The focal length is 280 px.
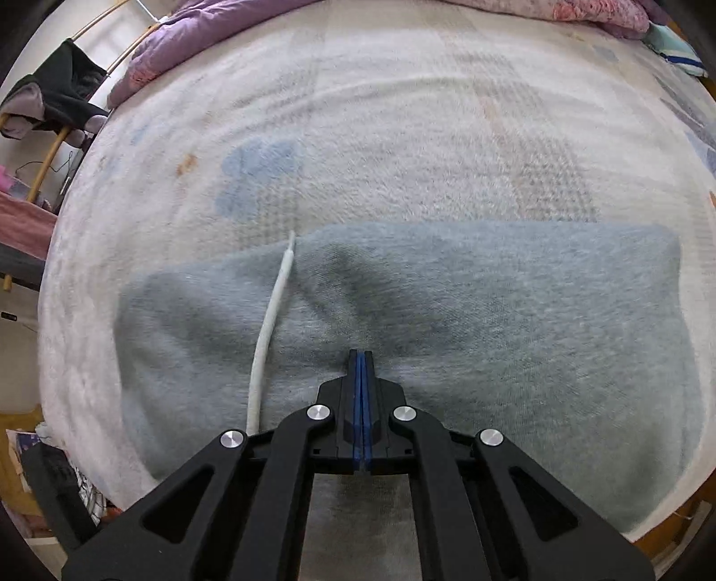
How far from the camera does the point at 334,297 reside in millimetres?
137

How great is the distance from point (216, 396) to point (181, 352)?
1.60 inches

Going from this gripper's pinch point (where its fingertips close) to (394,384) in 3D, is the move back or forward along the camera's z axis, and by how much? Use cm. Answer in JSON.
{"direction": "back", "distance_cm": 3.1}

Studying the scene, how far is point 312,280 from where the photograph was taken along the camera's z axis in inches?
5.57

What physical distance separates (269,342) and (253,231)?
79mm

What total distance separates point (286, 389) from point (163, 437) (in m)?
0.112

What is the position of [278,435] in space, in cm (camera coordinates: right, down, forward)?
(-2.3, 4.1, 6.9)

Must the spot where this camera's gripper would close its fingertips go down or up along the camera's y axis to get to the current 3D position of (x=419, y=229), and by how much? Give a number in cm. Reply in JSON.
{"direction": "up", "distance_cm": 6.9}

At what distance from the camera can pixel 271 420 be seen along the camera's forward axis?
0.123 metres

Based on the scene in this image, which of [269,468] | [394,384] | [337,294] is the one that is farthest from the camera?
[337,294]

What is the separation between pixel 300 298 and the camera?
0.140 meters

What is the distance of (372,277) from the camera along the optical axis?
0.132m

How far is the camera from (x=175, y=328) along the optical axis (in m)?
0.153

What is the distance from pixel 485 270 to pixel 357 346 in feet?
0.237

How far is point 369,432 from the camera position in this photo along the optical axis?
7.6 centimetres

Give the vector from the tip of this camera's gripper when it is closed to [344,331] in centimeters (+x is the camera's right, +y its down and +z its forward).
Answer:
(-0.8, -1.7, 0.1)

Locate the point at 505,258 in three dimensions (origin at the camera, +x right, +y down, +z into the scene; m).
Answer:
(0.074, -0.016, 0.125)

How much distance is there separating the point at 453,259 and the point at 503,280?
0.090 ft

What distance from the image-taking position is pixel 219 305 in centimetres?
14.7

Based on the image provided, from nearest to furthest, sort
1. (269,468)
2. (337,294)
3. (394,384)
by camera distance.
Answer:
(269,468)
(394,384)
(337,294)

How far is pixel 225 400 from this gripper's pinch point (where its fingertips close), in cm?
8.1

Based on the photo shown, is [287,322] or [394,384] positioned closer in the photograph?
[394,384]

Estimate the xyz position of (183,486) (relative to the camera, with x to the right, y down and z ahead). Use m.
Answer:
(-0.046, 0.051, 0.047)

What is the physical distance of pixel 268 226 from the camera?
168 millimetres

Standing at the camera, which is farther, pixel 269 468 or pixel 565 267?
pixel 565 267

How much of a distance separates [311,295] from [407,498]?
0.116 metres

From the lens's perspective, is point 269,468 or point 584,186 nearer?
point 269,468
